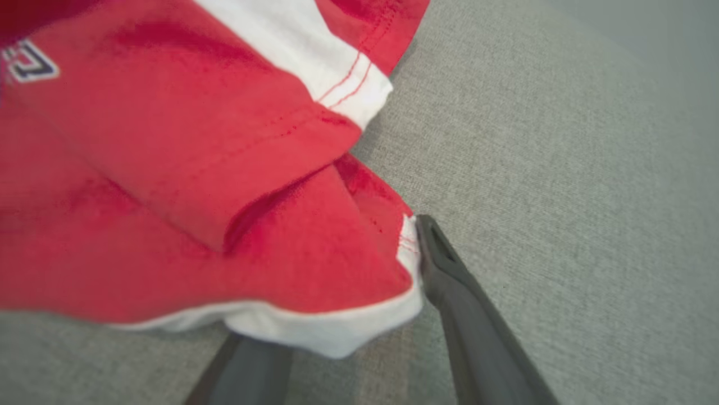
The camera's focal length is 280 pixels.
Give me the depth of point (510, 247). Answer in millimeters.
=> About 112 millimeters.
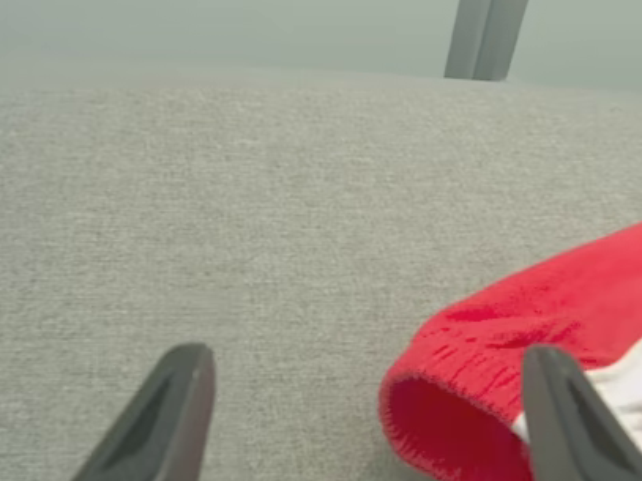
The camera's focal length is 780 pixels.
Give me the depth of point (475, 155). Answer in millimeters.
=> About 352 millimeters.
